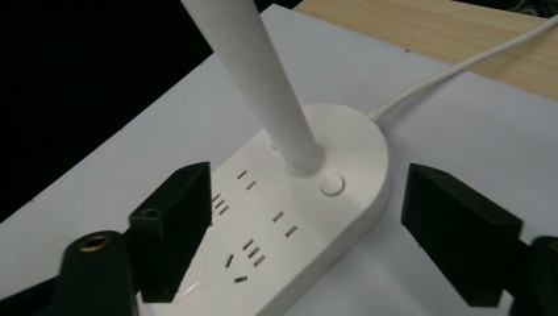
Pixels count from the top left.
Would you say the white stem at (263,73) sits under 7 cm away from the camera?
nope
Looking at this photo, would you say the spot at (216,70) is nearer to the camera than the round button at (333,183)?
nope
Along the camera's optical axis, how much farther is the spot at (42,223) than the spot at (440,127)?
about 11.0 cm
Depth-wise, which is further back, the spot at (346,48) or the spot at (321,219)?
the spot at (346,48)
what is distance between the round button at (333,183) and the white stem at (263,73)
about 8.0 cm
